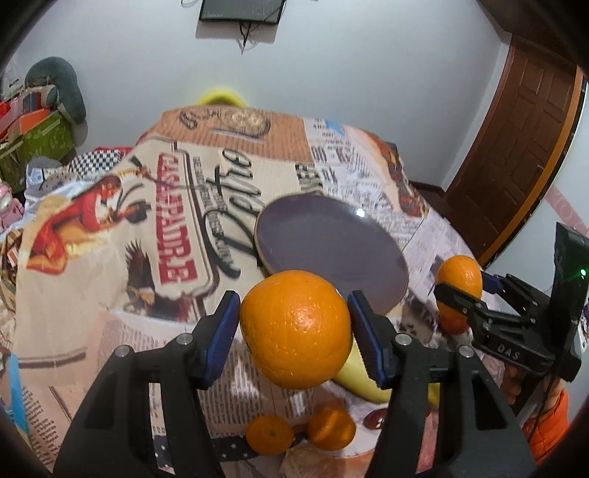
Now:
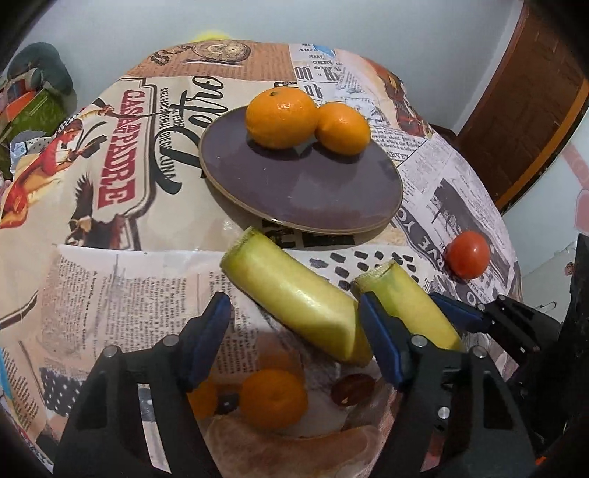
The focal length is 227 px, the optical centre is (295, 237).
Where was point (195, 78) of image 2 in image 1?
[225, 151]
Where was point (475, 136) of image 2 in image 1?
[462, 188]
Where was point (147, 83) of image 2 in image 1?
[179, 148]
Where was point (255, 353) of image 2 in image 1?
[313, 401]
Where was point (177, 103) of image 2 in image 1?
[213, 179]
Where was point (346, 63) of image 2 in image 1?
[354, 142]
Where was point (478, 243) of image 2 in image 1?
hidden
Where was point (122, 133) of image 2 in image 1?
[164, 203]
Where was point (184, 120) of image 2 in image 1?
[225, 200]
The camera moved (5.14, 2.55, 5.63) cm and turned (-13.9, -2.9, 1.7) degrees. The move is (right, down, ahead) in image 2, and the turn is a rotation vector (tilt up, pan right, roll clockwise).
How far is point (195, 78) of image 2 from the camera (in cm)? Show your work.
Match in image 1: (225, 151)
Lens distortion: too large to triangulate
Depth by eye ≈ 28.6 cm
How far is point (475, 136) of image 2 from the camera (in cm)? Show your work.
Match in image 1: (462, 188)
Lens distortion: too large to triangulate
Depth by eye ≈ 138.5 cm
